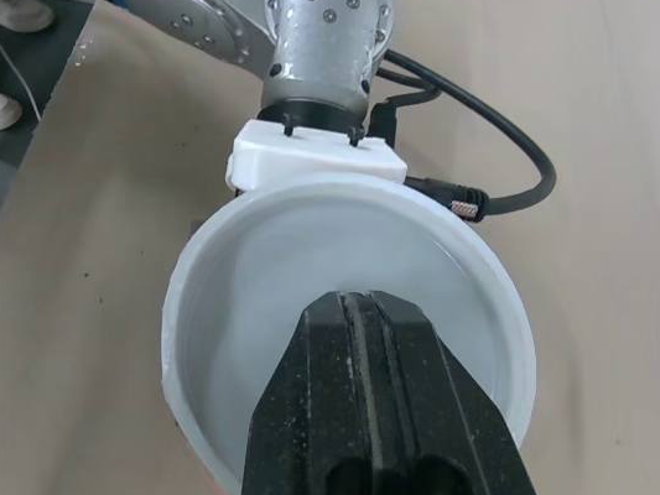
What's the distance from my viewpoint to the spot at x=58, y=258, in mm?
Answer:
229
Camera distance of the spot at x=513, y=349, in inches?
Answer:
3.6
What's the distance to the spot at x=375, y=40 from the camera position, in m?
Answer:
0.199
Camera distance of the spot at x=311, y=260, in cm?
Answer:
10.3
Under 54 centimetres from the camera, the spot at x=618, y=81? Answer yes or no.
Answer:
Yes
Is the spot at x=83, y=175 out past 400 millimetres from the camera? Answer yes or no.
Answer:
No
